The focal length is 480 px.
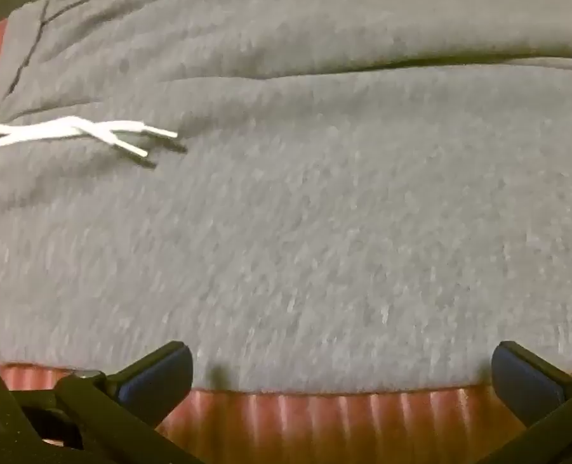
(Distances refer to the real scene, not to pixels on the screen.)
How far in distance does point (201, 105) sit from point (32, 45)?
0.243 metres

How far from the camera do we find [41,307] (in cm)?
23.0

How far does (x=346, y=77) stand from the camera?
0.990ft

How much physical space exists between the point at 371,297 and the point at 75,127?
0.727 ft

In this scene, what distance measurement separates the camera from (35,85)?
350 mm

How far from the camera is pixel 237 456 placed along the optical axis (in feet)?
0.600

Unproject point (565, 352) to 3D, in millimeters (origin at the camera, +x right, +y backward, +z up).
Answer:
(124, -185, -54)

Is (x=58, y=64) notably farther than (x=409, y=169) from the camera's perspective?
Yes

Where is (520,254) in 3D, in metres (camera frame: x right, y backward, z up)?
(0.115, -0.217, -0.011)

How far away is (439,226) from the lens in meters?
0.234

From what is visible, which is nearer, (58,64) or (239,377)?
(239,377)

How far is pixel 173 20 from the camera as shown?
0.379 metres

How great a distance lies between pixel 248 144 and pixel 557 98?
20.5 centimetres

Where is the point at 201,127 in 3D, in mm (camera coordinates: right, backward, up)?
(-53, -292, 65)

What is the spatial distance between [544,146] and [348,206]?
0.420 ft

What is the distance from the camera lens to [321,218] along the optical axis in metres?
0.244

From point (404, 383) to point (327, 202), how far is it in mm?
102

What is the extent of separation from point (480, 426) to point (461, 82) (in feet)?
0.708

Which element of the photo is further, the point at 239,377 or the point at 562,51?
the point at 562,51

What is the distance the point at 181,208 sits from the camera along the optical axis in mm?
259

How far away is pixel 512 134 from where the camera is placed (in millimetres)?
264
